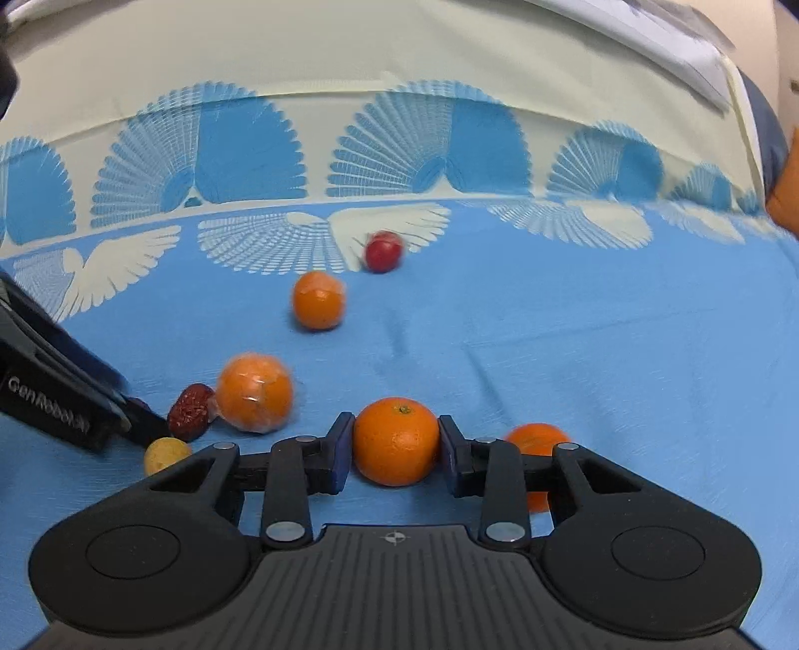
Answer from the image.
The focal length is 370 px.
[request] Does the small red fruit measure wider than 3 in across? Reply YES or NO.
[reply] NO
[request] From the small red fruit located at (383, 251), how far is the blue cloth located at (599, 350)?
[reply] 7 in
[request] Would you say the small red fruit or the tangerine is farther from the camera?
[reply] the small red fruit
[request] How far back from the lens is the blue cloth?
[reply] 8 in
